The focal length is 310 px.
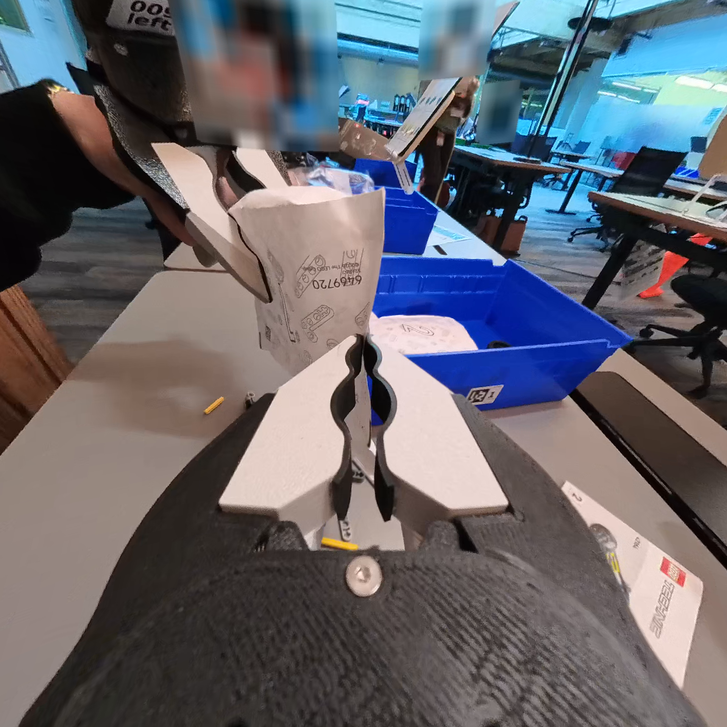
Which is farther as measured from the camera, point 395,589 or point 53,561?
point 53,561

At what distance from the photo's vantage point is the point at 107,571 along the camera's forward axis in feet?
0.66

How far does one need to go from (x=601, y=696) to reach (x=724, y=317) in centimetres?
234.8

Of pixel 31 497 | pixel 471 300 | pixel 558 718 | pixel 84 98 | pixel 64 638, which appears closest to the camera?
pixel 558 718

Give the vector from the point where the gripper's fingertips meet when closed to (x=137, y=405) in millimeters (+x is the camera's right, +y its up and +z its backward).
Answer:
(-224, -56, -149)

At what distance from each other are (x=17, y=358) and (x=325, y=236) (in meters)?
0.84

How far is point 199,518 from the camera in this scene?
0.201 feet

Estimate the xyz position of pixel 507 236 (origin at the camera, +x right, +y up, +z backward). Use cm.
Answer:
(147.2, 129.7, -312.4)

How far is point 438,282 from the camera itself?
17.82 inches

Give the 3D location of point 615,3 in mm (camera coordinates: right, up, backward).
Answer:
(4110, 5865, -4975)

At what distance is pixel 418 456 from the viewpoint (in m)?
0.07

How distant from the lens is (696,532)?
27.8 centimetres

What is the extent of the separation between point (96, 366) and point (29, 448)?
0.346ft

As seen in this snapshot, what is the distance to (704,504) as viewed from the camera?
29.2 cm

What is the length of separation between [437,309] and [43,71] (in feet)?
16.45

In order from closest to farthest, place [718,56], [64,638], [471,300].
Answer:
[64,638] < [471,300] < [718,56]

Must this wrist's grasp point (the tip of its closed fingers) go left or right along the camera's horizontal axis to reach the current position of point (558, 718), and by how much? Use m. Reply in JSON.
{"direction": "right", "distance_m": 0.024}

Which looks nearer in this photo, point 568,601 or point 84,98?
point 568,601

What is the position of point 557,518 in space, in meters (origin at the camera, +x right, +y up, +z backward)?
(0.039, -0.031, -0.062)

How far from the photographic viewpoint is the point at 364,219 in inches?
4.92

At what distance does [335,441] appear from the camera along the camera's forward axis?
7.9 cm

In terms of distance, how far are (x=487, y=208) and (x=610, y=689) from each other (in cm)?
411.9

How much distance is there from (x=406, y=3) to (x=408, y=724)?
7.11 meters

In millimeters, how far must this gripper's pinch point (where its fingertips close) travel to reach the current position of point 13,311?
832

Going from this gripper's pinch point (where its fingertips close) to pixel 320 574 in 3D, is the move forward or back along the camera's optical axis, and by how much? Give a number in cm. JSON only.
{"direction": "back", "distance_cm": 10.3}

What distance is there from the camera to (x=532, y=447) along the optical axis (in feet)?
1.06

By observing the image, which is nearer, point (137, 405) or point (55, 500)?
point (55, 500)
